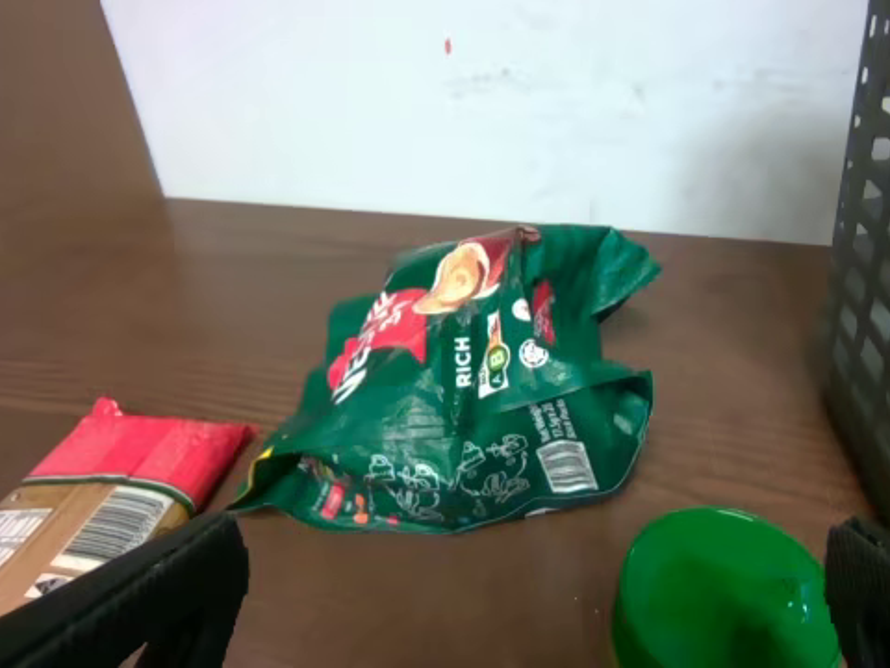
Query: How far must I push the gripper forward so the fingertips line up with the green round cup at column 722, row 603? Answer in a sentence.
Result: In the pointing direction, the distance still to close between the jaws and the green round cup at column 722, row 603 is 5.6 cm.
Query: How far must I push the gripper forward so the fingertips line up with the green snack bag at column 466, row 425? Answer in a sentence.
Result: In the pointing direction, the distance still to close between the jaws and the green snack bag at column 466, row 425 is 15.6 cm.
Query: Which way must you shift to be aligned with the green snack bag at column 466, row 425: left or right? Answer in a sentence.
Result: To grasp the green snack bag at column 466, row 425, the jaws have to slide left.
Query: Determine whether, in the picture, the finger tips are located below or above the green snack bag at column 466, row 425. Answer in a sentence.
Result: In the picture, the finger tips are below the green snack bag at column 466, row 425.
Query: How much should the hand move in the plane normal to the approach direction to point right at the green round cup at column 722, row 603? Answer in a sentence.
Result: To line the gripper up with the green round cup at column 722, row 603 in its own frame, it should move 5.7 cm to the right and 8.0 cm down.
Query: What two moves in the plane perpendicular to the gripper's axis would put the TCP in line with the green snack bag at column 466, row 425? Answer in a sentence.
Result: To center the green snack bag at column 466, row 425 on the tool axis, the gripper moves 3.0 cm to the left and 8.4 cm down.
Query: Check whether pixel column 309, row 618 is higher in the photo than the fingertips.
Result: No.
